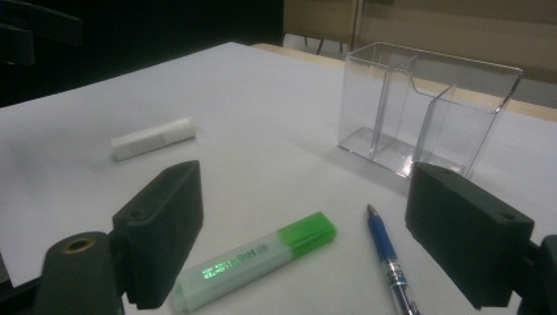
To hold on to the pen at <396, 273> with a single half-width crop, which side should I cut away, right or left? left
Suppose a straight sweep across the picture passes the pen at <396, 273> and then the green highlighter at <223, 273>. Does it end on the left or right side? left
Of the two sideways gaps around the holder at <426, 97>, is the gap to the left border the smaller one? no
